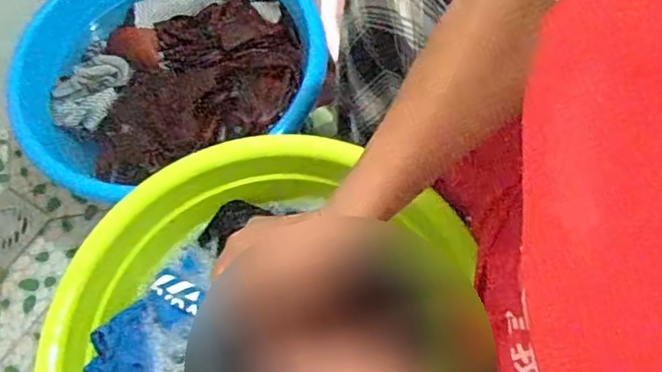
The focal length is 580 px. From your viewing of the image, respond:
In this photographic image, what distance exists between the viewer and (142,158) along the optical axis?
2.573ft

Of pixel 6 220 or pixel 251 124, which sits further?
pixel 6 220

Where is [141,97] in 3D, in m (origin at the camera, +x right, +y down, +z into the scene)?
(-0.272, -0.127, 0.835)

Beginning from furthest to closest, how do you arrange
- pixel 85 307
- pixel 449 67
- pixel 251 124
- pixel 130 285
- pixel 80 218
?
pixel 80 218
pixel 251 124
pixel 130 285
pixel 85 307
pixel 449 67

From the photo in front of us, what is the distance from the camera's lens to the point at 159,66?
85.0 cm

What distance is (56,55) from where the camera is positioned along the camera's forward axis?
85.0 cm

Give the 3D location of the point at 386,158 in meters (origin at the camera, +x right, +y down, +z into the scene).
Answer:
(0.037, -0.018, 0.388)

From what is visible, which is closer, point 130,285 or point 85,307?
point 85,307

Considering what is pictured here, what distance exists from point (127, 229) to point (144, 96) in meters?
0.337

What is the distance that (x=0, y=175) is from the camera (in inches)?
37.25

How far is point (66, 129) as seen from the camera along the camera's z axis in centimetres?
82.3

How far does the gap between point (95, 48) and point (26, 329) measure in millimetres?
422

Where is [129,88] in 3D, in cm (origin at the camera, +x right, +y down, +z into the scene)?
(-29.5, -14.3, 85.0)

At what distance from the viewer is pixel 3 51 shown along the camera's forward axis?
95.3cm

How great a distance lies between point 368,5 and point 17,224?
0.697 meters

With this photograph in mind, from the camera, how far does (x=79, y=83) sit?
858 mm

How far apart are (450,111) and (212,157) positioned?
0.276m

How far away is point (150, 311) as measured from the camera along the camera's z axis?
578 millimetres

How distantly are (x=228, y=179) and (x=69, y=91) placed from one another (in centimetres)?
41.5

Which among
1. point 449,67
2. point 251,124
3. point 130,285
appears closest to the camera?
point 449,67

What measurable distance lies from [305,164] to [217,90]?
292 mm

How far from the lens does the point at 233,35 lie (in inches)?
33.75

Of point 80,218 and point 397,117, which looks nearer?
point 397,117
